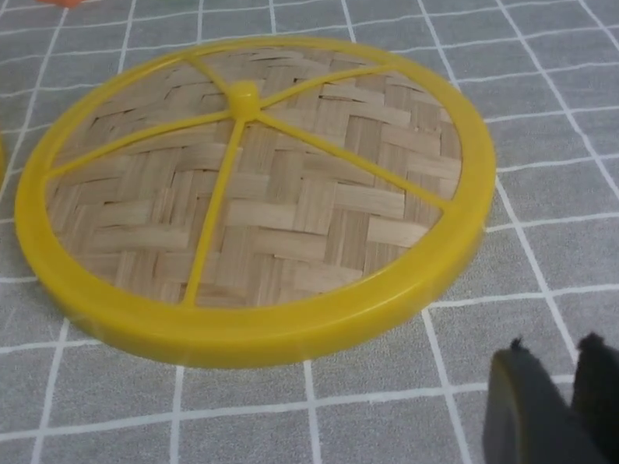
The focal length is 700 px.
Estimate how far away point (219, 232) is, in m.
0.288
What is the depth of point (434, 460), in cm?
23.5
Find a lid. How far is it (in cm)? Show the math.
Pixel: (247, 196)
Opposite edges: (15, 227), (494, 177)
Size in the image = √((494 − 15)² + (227 − 177)²) = 482 px
True size ≈ 21.2 cm
Depth = focal length × true size / size in the image = 700 × 21.2 / 482 = 30.8 cm
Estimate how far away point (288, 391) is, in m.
0.260
